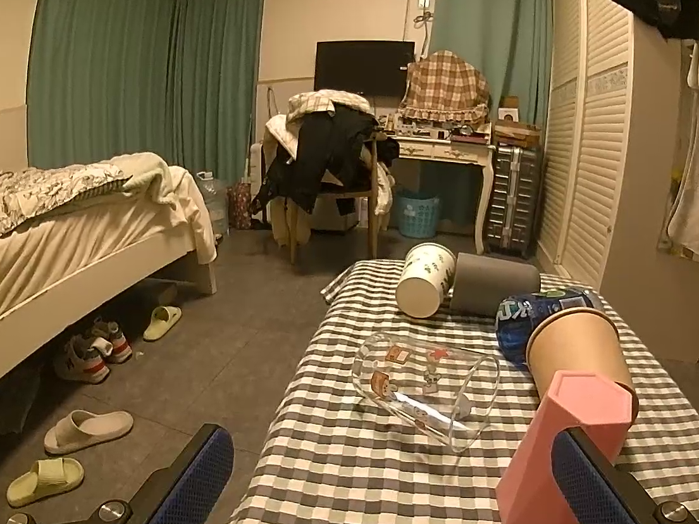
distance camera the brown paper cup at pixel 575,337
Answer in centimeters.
I'd say 27.9 cm.
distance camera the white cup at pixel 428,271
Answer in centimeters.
I'd say 43.6 cm.
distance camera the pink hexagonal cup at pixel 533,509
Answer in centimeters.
I'd say 18.7 cm.
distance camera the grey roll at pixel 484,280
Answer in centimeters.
I'd say 43.4 cm.
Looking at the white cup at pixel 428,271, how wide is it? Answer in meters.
Close to 0.057 m.
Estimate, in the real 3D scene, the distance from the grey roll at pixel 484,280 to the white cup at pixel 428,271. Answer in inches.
I'd say 2.6 in.
